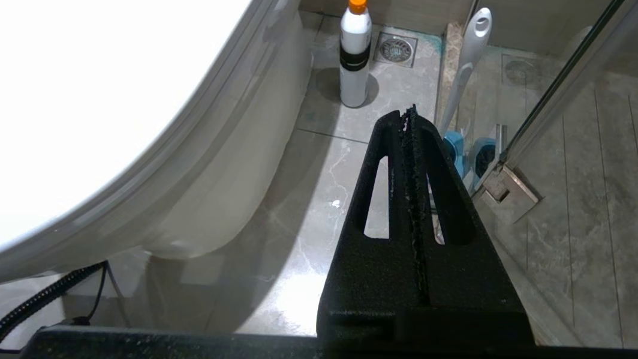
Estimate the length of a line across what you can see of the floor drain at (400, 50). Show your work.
Physical size ≈ 9.2 cm
Edges: (377, 46), (414, 53)
Apparent size = √((414 − 377)² + (53 − 46)²) = 38 px
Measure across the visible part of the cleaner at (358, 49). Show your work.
Physical size ≈ 5.8 cm
Edges: (339, 48), (370, 50)
Apparent size = √((370 − 339)² + (50 − 48)²) = 31 px
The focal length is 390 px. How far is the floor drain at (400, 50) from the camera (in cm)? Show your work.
Depth = focal length × physical size ÷ apparent size = 390 × 9.2 ÷ 38 = 94.4 cm
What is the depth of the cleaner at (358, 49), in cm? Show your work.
Depth = focal length × physical size ÷ apparent size = 390 × 5.8 ÷ 31 = 73.0 cm
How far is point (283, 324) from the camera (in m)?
0.66
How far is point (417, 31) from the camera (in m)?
0.98
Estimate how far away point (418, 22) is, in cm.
94.7
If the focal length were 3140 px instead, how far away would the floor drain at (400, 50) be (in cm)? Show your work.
Depth = focal length × physical size ÷ apparent size = 3140 × 9.2 ÷ 38 = 760.2 cm
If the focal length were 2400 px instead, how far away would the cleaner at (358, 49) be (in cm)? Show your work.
Depth = focal length × physical size ÷ apparent size = 2400 × 5.8 ÷ 31 = 449.0 cm
